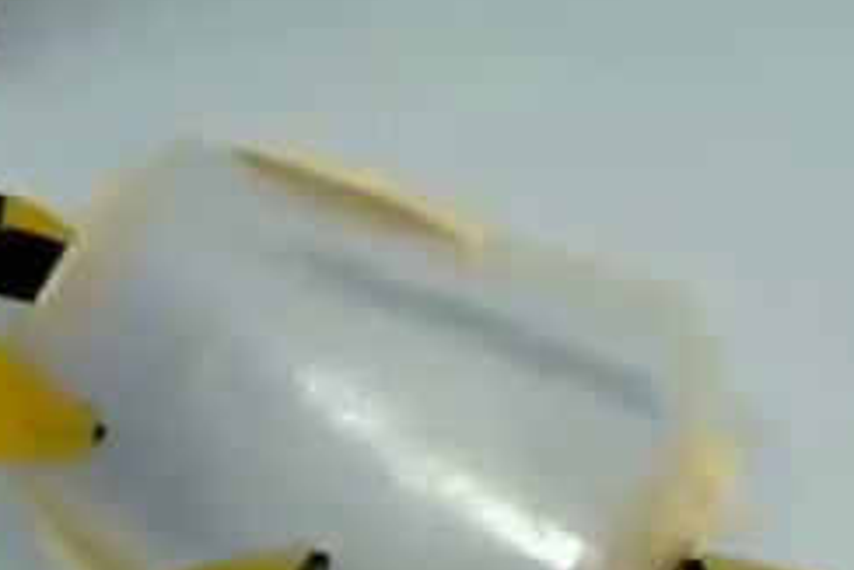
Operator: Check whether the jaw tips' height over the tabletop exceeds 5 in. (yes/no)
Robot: No
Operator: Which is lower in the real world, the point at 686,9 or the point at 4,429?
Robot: The point at 686,9
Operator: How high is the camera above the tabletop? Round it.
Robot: 8 in
